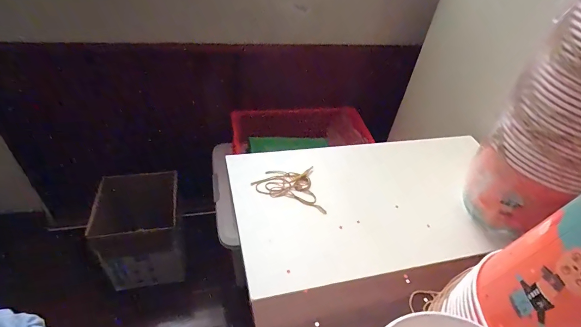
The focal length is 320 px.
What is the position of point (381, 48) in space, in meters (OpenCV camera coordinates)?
(0.318, -0.403, 1.126)

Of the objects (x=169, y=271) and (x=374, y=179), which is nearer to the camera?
(x=374, y=179)

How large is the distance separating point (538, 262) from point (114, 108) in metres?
0.805

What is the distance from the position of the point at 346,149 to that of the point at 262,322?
1.199ft

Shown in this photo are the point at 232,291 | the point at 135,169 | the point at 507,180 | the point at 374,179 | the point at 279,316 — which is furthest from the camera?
the point at 135,169

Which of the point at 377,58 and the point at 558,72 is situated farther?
the point at 377,58

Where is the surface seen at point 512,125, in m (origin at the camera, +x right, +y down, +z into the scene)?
(0.321, -0.055, 0.464)

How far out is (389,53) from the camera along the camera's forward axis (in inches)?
45.35

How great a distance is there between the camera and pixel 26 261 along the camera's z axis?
83.7cm

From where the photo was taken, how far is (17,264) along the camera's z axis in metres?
0.840

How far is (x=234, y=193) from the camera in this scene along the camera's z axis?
1.796ft

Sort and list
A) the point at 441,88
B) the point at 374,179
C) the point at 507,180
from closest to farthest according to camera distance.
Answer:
1. the point at 507,180
2. the point at 374,179
3. the point at 441,88

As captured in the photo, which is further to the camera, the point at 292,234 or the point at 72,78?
the point at 72,78

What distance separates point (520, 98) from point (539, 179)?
0.118 metres

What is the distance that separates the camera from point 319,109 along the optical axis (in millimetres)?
1128

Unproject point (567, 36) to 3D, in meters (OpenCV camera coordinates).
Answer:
(0.341, -0.156, 0.395)

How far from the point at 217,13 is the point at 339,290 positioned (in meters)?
0.684

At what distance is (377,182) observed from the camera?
1.918 feet

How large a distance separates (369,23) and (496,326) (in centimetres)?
107.4

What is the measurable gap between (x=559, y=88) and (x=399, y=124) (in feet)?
2.511

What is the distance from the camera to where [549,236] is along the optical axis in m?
0.268

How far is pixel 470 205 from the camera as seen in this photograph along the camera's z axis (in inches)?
21.72

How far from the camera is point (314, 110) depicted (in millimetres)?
1123
